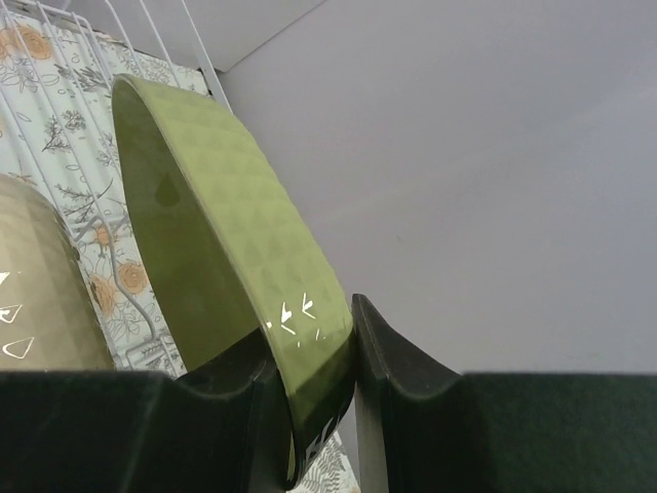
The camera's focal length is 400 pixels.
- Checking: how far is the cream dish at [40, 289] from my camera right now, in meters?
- I'd say 0.103 m.
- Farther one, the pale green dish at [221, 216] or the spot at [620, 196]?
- The spot at [620, 196], it's more distant.
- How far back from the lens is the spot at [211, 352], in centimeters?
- Maybe 18.2 cm.
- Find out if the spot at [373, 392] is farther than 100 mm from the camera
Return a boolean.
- False
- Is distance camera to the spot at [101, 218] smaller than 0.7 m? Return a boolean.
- True
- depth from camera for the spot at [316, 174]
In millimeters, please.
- 523 mm, roughly.
